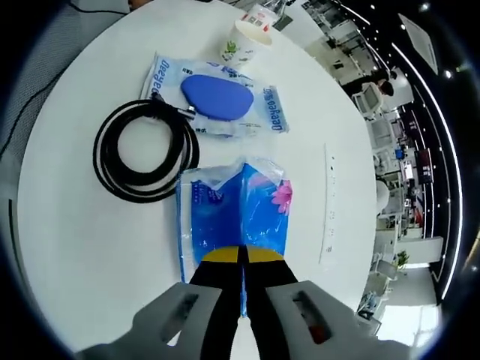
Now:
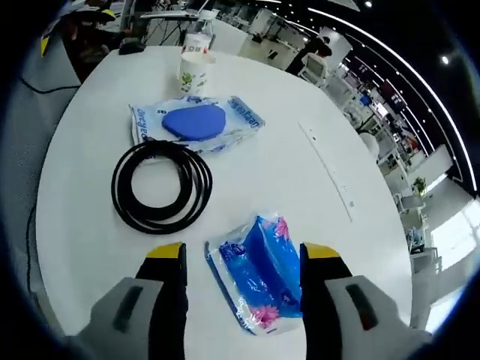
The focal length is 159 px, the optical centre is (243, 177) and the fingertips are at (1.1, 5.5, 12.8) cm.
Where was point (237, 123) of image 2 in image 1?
[260, 117]
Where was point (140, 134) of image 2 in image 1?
[151, 88]
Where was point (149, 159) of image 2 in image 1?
[148, 117]
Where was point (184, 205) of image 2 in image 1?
[160, 179]
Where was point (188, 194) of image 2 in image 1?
[169, 169]
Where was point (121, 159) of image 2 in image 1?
[120, 108]
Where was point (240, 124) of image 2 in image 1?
[262, 120]
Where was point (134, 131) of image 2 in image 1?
[147, 82]
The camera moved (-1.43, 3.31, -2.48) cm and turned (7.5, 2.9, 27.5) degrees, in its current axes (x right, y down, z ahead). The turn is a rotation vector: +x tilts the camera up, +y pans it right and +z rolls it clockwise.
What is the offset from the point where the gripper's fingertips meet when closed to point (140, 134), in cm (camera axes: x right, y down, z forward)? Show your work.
Match in image 1: (151, 88)
Lens distortion: noticeable, but triangulation still works here
Corrected for the turn = (151, 88) rotated by (-7.5, -2.9, -27.5) degrees = (118, 163)
Disparity in y = 163 − 134 = 29 px
Pixels from centre = 163 − 177 = -14 px
Depth = (focal length × move down − pixels from centre × move ahead) ÷ disparity = (159 × 3.31 − (-14) × (-2.48)) ÷ 29 = (526.29 − 34.72) ÷ 29 = 491.57 ÷ 29 = 17.0 cm
Right of the camera ≈ -13.4 cm
Down from the camera ≈ -5.5 cm
From the fingertips = (right, down, depth) − fingertips = (-13.4, -5.5, 17.0) − (1.1, 5.5, 12.8) = (-14.5, -11.0, 4.2) cm
Between the fingers? no
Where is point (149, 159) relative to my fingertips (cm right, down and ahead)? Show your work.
Match in image 1: (148, 117)
Lens distortion: noticeable, but triangulation still works here
Corrected for the turn = (148, 117) rotated by (-7.5, -2.9, -27.5) degrees = (127, 190)
Disparity in y = 190 − 159 = 31 px
Pixels from centre = 190 − 177 = 13 px
Depth = (focal length × move down − pixels from centre × move ahead) ÷ disparity = (159 × 3.31 − 13 × (-2.48)) ÷ 31 = (526.29 − (-32.24)) ÷ 31 = 558.53 ÷ 31 = 18.0 cm
Right of the camera ≈ -12.2 cm
Down from the camera ≈ -2.4 cm
From the fingertips = (right, down, depth) − fingertips = (-12.2, -2.4, 18.0) − (1.1, 5.5, 12.8) = (-13.3, -7.9, 5.2) cm
Between the fingers? no
